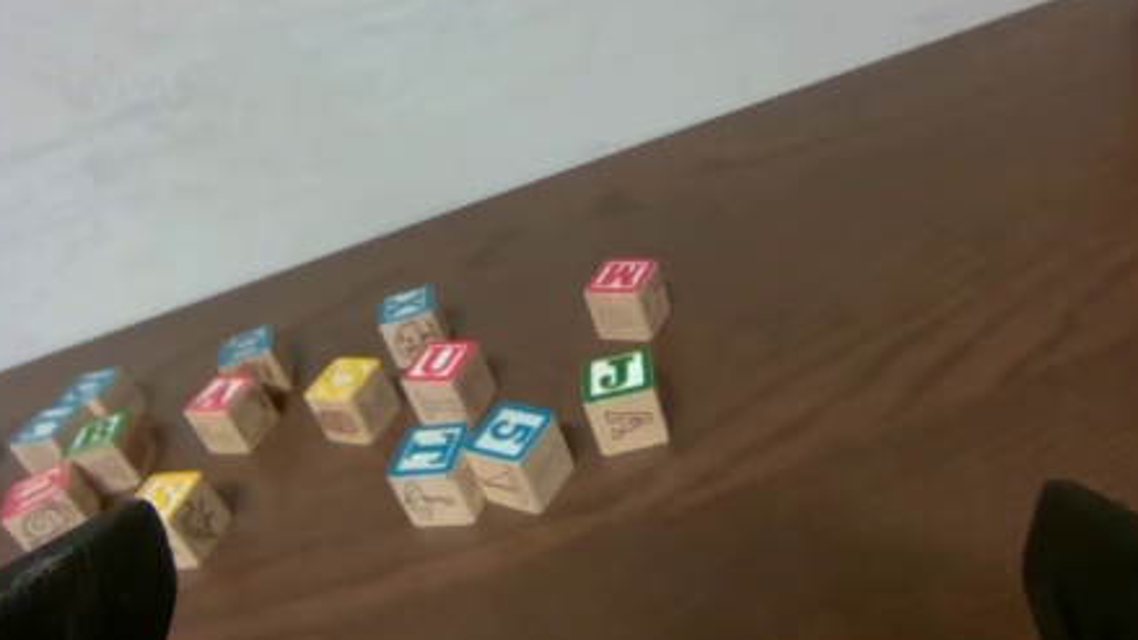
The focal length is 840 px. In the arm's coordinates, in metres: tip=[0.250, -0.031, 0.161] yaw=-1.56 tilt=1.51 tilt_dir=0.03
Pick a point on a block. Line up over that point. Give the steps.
Block: pixel (519, 454)
Spot straight below the gripper: below the picture
Gap right in the picture ≈ -0.066 m
Gap up in the picture ≈ 0.187 m
Picture right, in the arm's axes = (cos(yaw), sin(yaw)) = (cos(-1.56), sin(-1.56)) = (0.011, -1.000)
Picture up, in the arm's axes = (-sin(yaw), cos(yaw)) = (1.000, 0.011)
Move = gap right × picture right + gap up × picture up = -0.066 × (0.011, -1.000) + 0.187 × (1.000, 0.011) = (0.186, 0.068) m
Goal = tip + move = (0.250, -0.031) + (0.186, 0.068) = (0.436, 0.037) m
Distance to move = √(0.186² + 0.068²) = 0.198 m
Lined up before the move (within 0.02 m)? 0.198 ≥ 0.02, so no
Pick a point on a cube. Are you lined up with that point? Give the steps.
Cube: pixel (431, 478)
Spot straight below the gripper: below the picture
Gap right in the picture ≈ -0.104 m
Gap up in the picture ≈ 0.188 m
Picture right, in the arm's axes = (cos(yaw), sin(yaw)) = (cos(-1.56), sin(-1.56)) = (0.011, -1.000)
Picture up, in the arm's axes = (-sin(yaw), cos(yaw)) = (1.000, 0.011)
Move = gap right × picture right + gap up × picture up = -0.104 × (0.011, -1.000) + 0.188 × (1.000, 0.011) = (0.187, 0.106) m
Goal = tip + move = (0.250, -0.031) + (0.187, 0.106) = (0.437, 0.075) m
Distance to move = √(0.187² + 0.106²) = 0.215 m
Lined up (within 0.02 m)? 0.215 ≥ 0.02, so no
